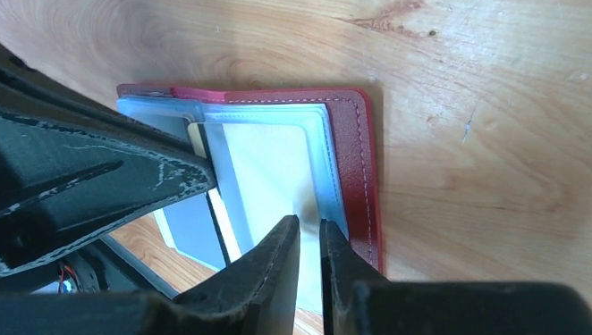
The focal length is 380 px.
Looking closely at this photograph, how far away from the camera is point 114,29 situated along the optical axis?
21.7cm

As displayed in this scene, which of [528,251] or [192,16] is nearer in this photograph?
[528,251]

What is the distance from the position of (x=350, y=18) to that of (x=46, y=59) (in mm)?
264

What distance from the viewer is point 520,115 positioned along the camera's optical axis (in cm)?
9.7

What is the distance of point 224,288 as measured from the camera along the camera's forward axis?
79 millimetres

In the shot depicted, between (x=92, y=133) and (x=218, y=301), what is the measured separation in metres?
0.099

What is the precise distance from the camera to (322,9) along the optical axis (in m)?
0.127

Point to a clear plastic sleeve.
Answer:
(262,172)

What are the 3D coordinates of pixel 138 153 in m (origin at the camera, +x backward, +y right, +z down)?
(-0.150, -0.059, -0.005)

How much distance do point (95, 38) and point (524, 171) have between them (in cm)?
23.6

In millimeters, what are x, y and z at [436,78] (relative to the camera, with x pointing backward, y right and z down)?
(-109, 41, -26)

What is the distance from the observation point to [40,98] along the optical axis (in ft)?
0.481

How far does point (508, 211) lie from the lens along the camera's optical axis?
10.6 cm

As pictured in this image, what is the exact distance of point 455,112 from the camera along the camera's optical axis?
0.108 m

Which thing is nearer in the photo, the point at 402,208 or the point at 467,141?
the point at 467,141

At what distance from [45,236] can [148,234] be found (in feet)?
0.405

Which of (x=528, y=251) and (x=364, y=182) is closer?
(x=528, y=251)

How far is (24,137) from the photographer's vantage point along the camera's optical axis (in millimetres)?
138
